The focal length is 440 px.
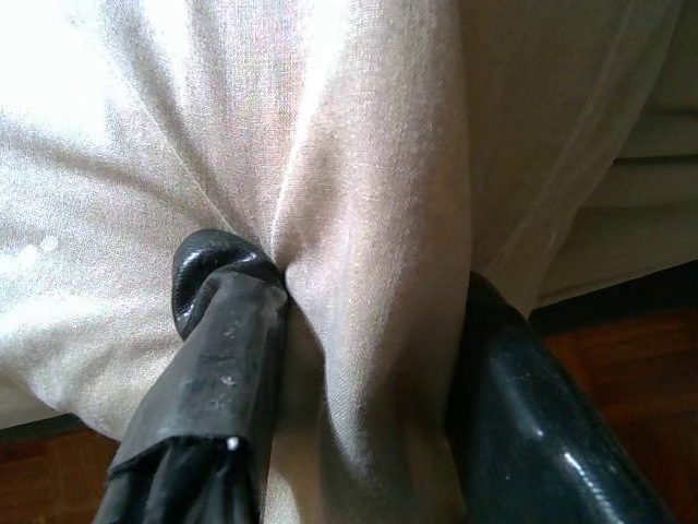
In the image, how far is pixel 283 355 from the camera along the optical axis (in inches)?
3.10

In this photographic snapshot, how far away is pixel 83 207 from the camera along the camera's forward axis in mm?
102

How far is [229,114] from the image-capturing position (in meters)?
0.085

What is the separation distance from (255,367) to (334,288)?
0.017 m

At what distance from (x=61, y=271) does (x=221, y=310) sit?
6.1cm

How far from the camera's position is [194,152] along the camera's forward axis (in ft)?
0.301

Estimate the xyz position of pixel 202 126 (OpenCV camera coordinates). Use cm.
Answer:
(-3.0, -2.6, 8.9)

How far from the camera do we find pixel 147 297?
0.340 ft

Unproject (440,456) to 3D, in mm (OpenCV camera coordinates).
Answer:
(16, 35, 76)

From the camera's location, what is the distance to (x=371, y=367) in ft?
0.210

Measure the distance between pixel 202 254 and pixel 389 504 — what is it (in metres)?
0.057

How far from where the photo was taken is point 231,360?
0.061 meters

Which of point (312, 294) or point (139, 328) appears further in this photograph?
point (139, 328)

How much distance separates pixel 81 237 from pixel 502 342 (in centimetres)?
9.6

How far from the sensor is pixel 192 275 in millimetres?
90

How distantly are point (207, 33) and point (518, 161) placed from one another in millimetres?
65

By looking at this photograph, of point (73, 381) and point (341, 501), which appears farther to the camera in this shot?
point (73, 381)

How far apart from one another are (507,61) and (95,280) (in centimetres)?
10.1

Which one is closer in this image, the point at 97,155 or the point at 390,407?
the point at 390,407

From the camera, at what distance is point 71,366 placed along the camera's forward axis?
11.2 centimetres

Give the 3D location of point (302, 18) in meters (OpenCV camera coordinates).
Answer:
(-0.007, -0.037, 0.068)
